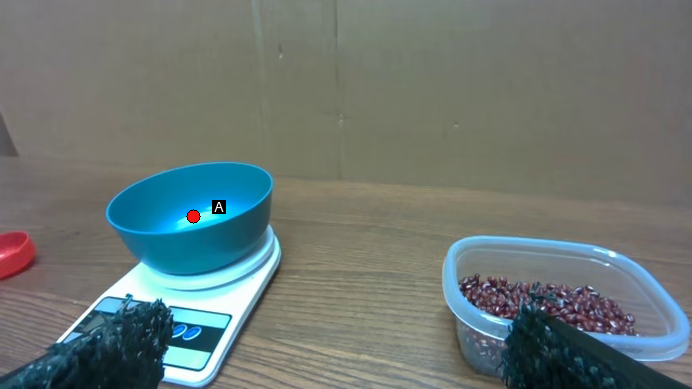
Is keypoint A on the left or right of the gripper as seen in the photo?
Left.
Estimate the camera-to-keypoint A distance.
Keypoint A sits about 44.3 centimetres away.
